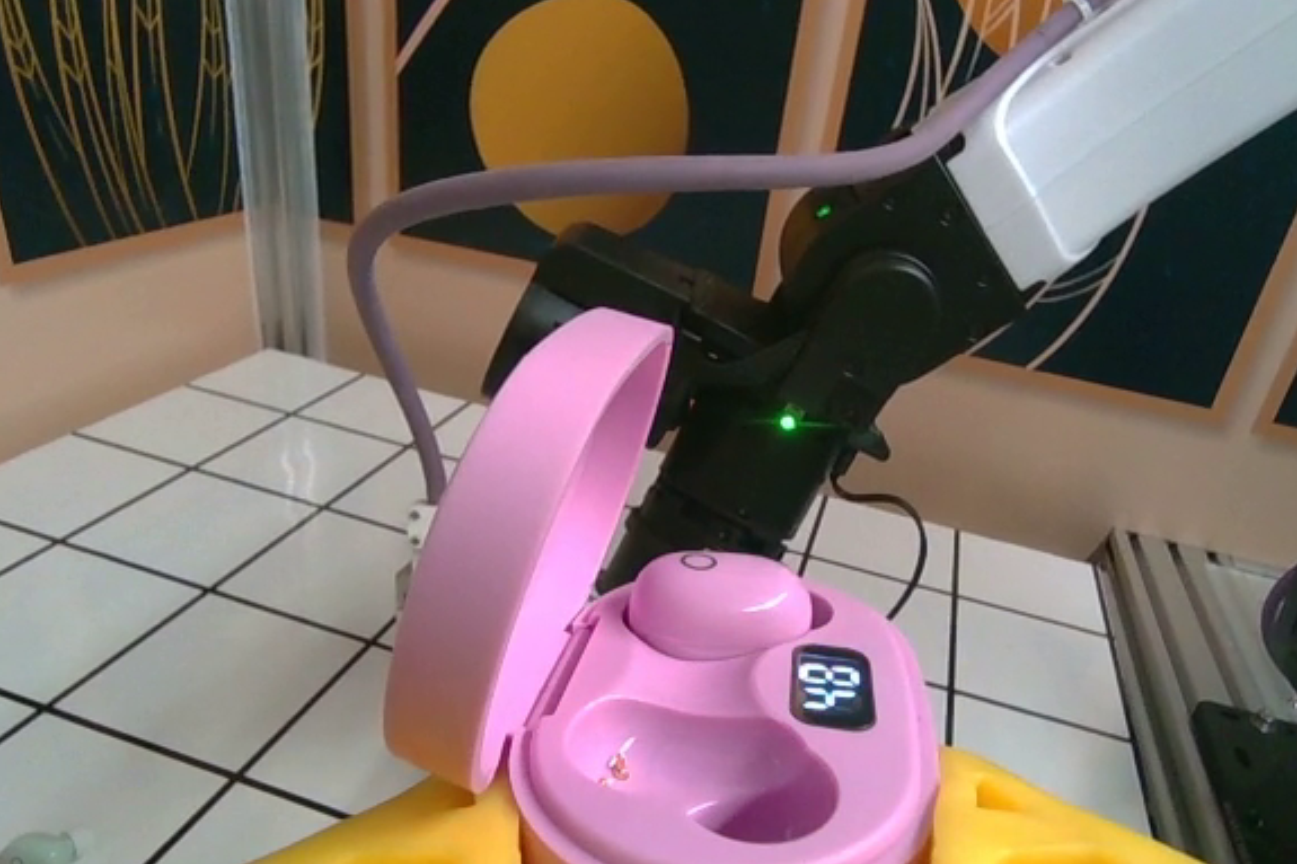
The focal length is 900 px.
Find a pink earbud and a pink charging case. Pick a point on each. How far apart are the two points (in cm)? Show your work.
Pink earbud: at (698, 605), depth: about 9.6 cm
Pink charging case: at (713, 741), depth: about 8.5 cm
Difference in the image plane: about 1.1 cm
Depth difference = 9.6 - 8.5 = 1.1 cm
Distance = sqrt(difference in the image plane^2 + depth difference^2) = sqrt(1.1^2 + 1.1^2) = 1.6 cm
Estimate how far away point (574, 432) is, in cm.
7.1
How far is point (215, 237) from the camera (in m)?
0.714
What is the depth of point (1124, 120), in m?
0.251
